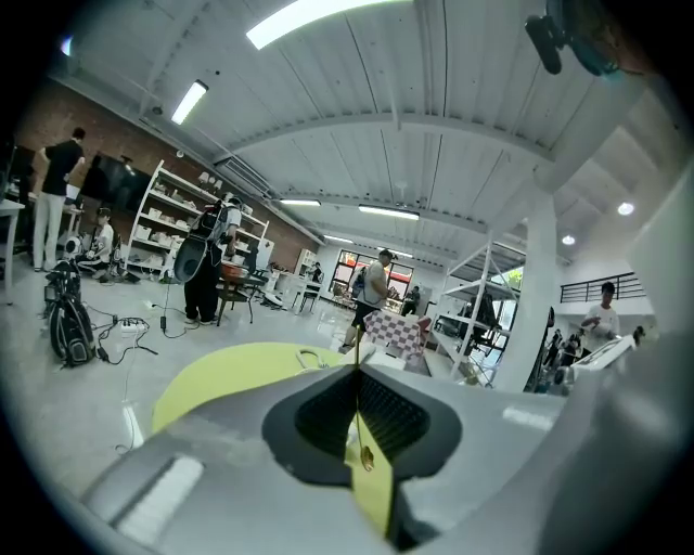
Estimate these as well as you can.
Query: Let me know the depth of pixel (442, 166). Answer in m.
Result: Pixel (442, 166) appears at a camera distance of 1.685 m.
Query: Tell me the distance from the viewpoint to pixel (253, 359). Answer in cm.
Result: The estimated depth of pixel (253, 359) from the camera is 36.8 cm.
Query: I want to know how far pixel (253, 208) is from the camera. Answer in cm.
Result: Pixel (253, 208) is at a depth of 377.4 cm.
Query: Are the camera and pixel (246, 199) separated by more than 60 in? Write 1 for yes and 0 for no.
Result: 1
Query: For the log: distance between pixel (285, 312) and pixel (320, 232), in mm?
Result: The distance from pixel (285, 312) to pixel (320, 232) is 2851 mm.
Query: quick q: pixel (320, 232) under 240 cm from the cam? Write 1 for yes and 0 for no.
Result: 0
